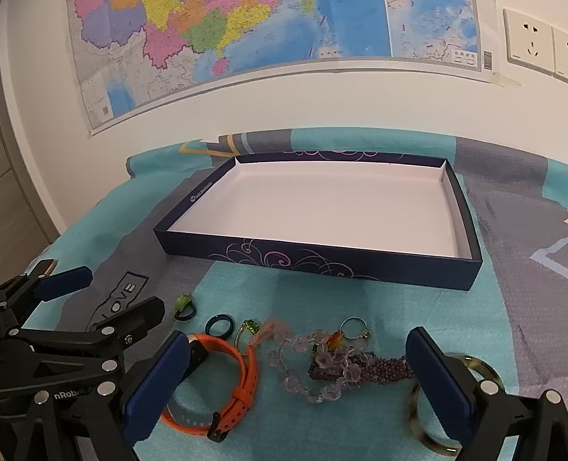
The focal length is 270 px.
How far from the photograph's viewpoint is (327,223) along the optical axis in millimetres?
258

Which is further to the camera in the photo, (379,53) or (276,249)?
(379,53)

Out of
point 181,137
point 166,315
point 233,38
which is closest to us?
point 166,315

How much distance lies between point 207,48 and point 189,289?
410mm

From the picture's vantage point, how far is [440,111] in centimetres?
31.2

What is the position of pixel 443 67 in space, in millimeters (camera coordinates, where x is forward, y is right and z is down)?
(273, 218, -240)

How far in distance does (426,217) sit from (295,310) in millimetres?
164

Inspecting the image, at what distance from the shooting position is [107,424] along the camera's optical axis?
4.3 cm

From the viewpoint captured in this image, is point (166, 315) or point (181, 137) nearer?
point (166, 315)

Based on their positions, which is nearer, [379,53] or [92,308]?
[92,308]

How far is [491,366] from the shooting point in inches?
4.38

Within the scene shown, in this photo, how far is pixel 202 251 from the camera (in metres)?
0.24

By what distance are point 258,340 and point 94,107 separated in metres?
0.77

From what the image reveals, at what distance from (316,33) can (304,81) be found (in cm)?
8.3

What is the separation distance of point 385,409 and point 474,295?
4.37 inches

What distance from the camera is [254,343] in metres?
0.16

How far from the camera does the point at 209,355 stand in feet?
0.54

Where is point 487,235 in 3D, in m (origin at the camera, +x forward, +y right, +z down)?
(0.203, 0.197, -0.001)

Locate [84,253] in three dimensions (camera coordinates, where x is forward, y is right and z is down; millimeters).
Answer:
(314, -298, 26)

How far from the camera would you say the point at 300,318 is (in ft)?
0.58

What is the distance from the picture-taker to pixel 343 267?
0.19 metres

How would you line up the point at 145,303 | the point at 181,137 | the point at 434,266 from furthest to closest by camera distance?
1. the point at 181,137
2. the point at 434,266
3. the point at 145,303

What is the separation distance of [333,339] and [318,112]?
0.35 metres
